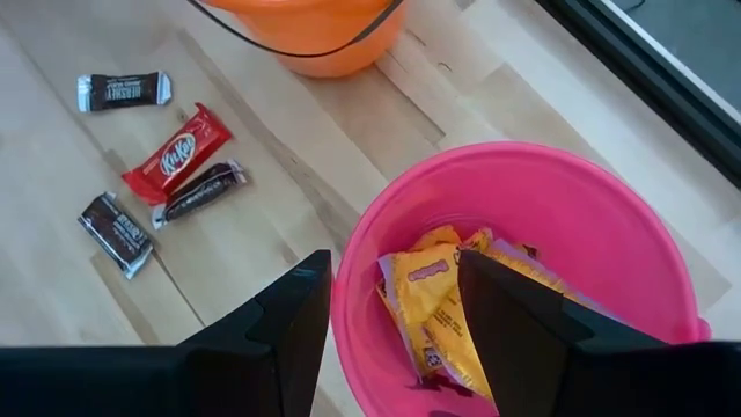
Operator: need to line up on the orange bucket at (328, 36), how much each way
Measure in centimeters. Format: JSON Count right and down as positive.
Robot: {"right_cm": -3.3, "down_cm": -7.0}
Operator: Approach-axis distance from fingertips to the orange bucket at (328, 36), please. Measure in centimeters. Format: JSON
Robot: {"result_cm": 12.4}
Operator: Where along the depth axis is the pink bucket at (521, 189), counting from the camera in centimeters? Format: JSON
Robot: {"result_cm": 19.3}
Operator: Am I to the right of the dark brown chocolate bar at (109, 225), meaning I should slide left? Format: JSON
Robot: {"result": true}
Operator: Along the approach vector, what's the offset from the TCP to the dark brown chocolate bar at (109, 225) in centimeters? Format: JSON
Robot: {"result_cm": 16.9}
